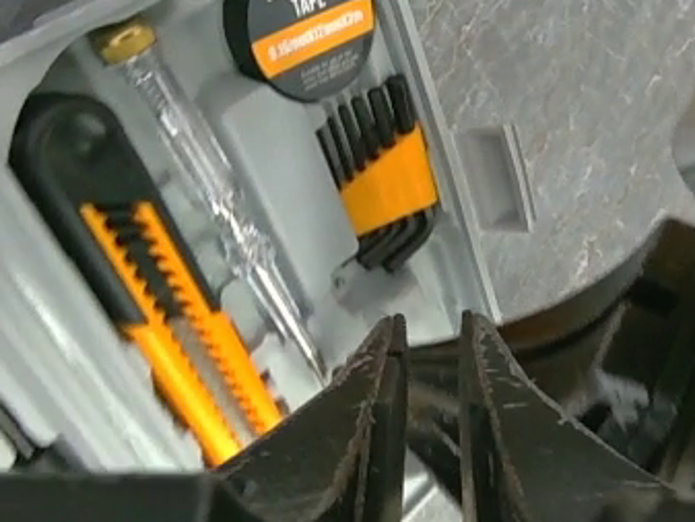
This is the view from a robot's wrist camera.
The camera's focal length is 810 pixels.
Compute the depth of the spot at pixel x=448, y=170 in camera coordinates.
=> ~26 cm
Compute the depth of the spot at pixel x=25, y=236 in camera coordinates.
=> ~18 cm
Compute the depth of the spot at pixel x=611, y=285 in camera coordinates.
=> ~18 cm
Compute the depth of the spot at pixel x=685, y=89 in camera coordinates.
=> ~39 cm
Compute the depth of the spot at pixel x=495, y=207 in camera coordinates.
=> ~27 cm
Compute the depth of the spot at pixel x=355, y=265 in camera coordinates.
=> ~26 cm
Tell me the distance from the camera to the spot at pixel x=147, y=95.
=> ~20 cm
